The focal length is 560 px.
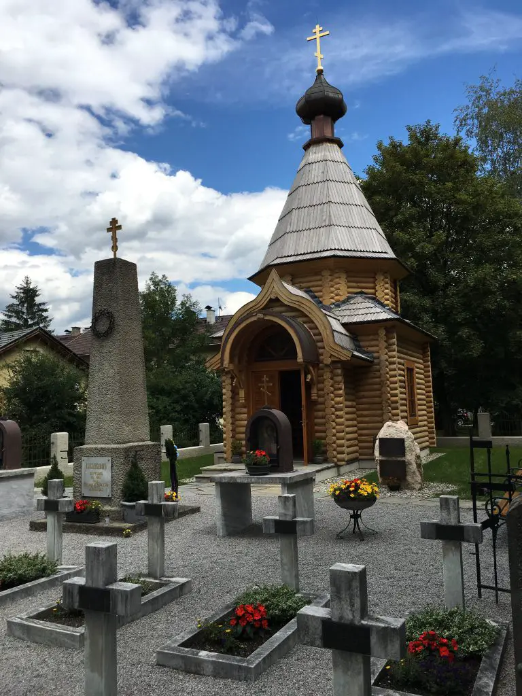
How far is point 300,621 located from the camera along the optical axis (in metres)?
2.84

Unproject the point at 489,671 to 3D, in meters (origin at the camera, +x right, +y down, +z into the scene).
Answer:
(1.52, 2.15, 3.73)

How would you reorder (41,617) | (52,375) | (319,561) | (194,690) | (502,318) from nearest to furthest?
(194,690), (41,617), (319,561), (52,375), (502,318)

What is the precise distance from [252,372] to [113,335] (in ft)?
23.3

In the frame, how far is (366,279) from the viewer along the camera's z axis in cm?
1870

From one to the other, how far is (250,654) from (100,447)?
237 inches

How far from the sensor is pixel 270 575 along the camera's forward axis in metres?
6.47

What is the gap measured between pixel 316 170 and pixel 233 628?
18.5 m

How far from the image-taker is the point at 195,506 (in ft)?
36.1

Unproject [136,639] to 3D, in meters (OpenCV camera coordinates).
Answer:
(-1.05, 2.46, 4.73)

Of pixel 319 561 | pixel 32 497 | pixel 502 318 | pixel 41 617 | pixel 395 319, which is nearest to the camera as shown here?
pixel 41 617

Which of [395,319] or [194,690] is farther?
[395,319]

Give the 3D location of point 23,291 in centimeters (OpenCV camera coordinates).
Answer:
(-1864, -440, 4409)

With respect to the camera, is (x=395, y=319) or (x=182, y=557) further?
(x=395, y=319)

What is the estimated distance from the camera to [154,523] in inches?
248

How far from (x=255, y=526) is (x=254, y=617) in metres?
4.84

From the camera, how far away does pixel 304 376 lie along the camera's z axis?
15250 mm

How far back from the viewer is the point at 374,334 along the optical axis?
55.6 ft

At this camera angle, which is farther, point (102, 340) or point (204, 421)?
point (204, 421)

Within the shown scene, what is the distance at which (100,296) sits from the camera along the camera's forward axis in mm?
10242

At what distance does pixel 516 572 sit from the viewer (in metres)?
2.82

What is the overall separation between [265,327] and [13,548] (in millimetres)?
9382

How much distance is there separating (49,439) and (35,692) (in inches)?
614
